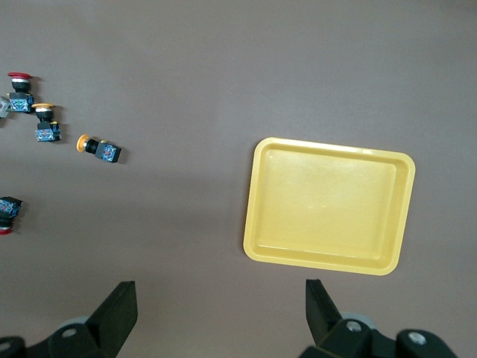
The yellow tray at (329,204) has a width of 34 cm.
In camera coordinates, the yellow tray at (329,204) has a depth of 63 cm.
